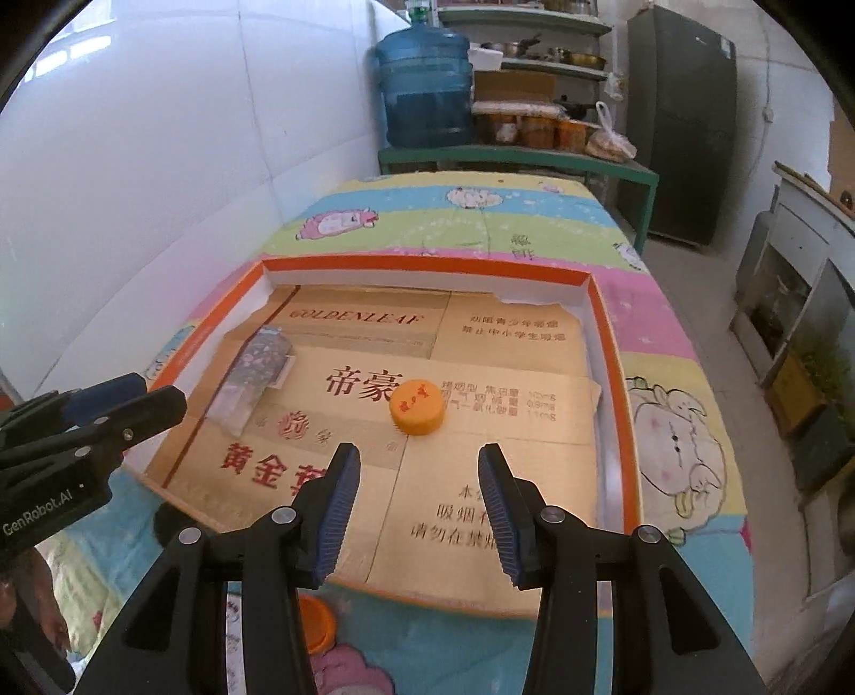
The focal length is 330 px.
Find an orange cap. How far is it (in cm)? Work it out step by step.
Pixel: (417, 404)
Edges: (413, 380), (421, 434)
Size in pixels = sqrt((421 - 413)^2 + (434 - 380)^2) = 55 px
Actual size: about 3.0 cm
Distance = focal length * actual size / size in pixels = 330 * 3.0 / 55 = 18.0 cm
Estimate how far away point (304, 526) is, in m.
0.074
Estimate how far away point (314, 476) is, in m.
0.164
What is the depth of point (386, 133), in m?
0.813
